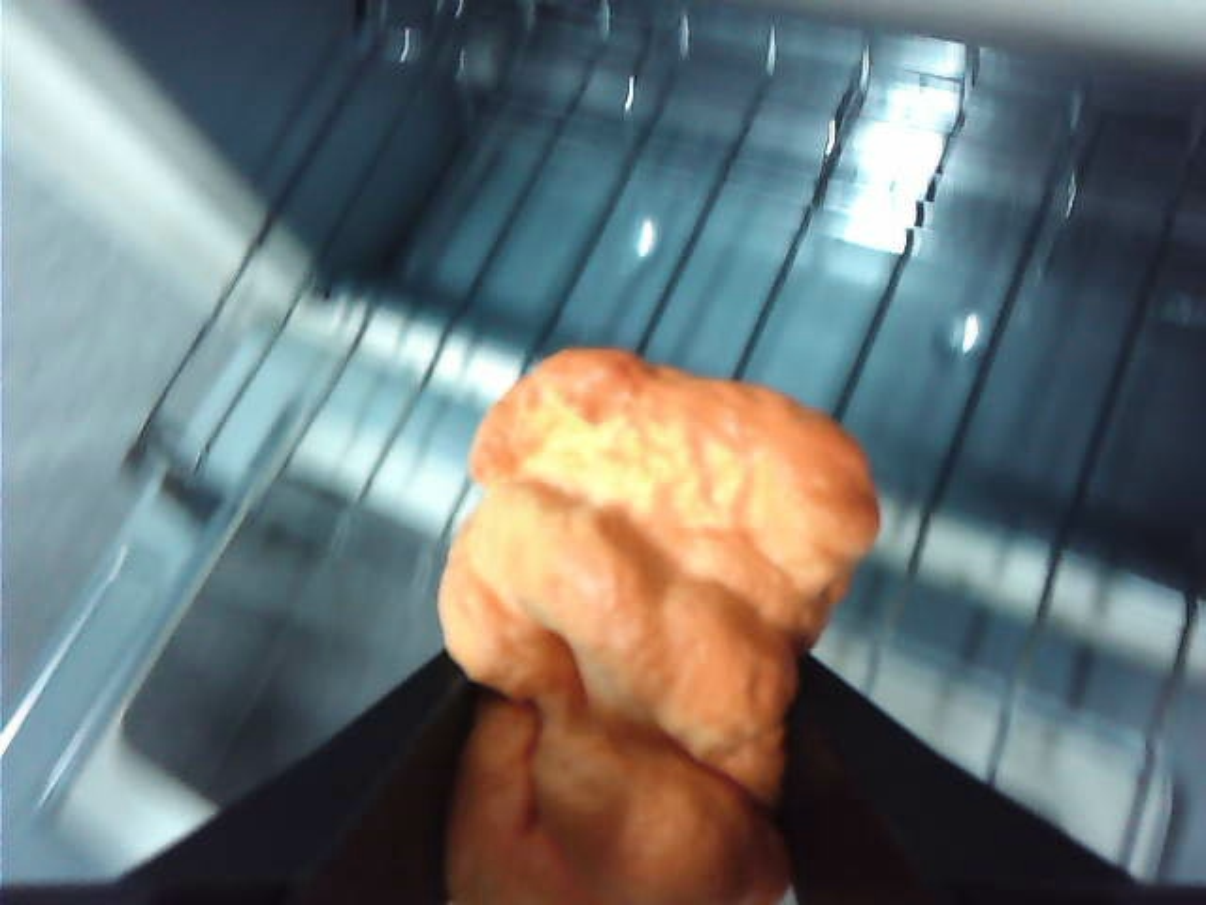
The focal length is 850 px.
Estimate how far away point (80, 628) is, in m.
0.278
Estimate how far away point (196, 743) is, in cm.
25.5
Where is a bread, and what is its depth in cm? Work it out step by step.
Pixel: (671, 526)
Opposite edges: (440, 601), (794, 692)
Apparent span = √((794 − 440)² + (692 − 601)²) = 366 px
Real span ≈ 4.2 cm
Distance from the camera = focal length × real span / apparent span = 850 × 4.2 / 366 = 9.8 cm
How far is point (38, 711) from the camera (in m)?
0.270
